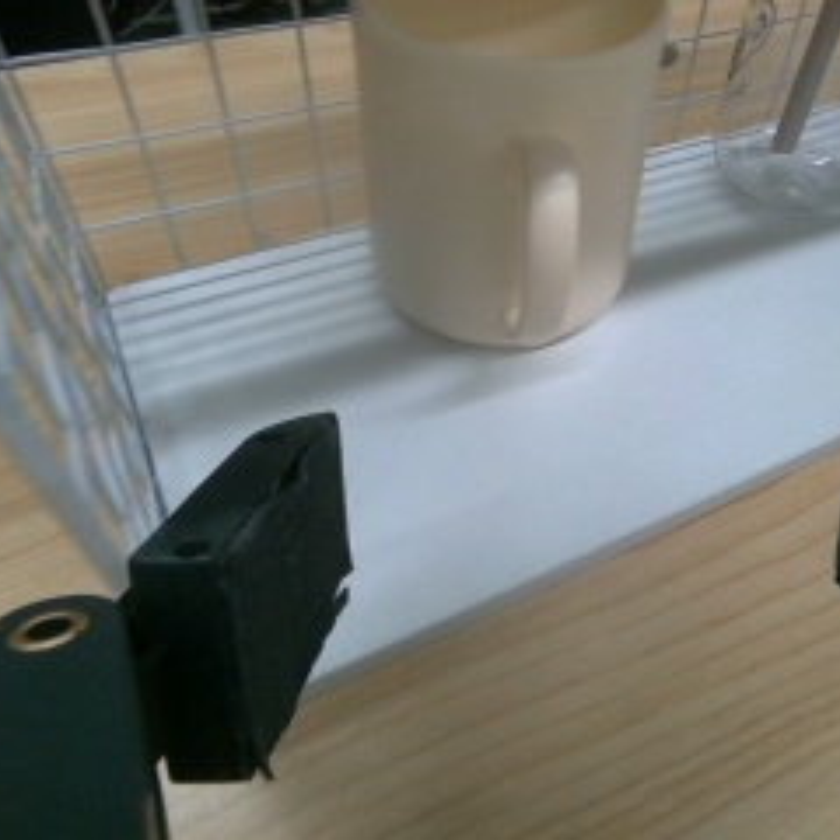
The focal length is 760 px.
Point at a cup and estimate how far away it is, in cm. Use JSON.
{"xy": [505, 82], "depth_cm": 16.9}
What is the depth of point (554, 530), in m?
0.20
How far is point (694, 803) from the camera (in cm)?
17.2
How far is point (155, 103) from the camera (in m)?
0.35
